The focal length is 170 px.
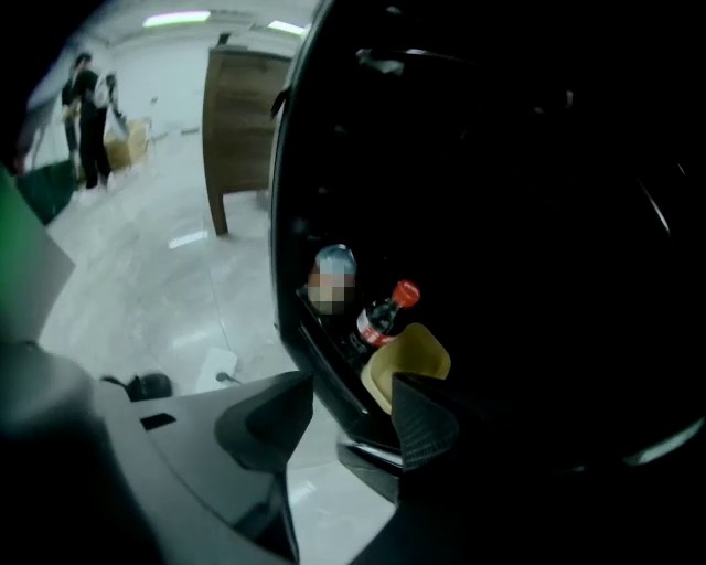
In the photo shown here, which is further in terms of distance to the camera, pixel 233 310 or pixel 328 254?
pixel 233 310

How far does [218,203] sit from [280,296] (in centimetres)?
64.3

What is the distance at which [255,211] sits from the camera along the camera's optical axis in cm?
87.7

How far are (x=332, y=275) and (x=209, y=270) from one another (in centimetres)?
64.9

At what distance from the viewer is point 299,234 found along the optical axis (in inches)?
8.51

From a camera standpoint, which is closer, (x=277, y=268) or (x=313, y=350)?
(x=277, y=268)

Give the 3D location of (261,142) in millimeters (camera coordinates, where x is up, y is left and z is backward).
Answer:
(581, 353, -501)

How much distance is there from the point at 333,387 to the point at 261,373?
218mm

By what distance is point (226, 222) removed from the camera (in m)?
0.68

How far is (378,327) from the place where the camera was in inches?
7.85

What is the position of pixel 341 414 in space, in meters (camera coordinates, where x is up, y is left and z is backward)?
(-0.347, 0.022, -0.390)

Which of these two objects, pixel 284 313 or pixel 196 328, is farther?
pixel 196 328

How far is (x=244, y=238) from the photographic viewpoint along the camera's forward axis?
723 millimetres

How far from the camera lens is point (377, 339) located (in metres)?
0.21

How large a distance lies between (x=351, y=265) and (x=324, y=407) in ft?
1.44

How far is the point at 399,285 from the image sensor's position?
0.562ft

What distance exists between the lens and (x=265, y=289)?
604 millimetres

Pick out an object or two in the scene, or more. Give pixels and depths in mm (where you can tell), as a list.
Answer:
- yellow plastic container (410,355)
- black mini fridge (530,221)
- red cap (407,294): 165 mm
- brown wooden cabinet (243,121)
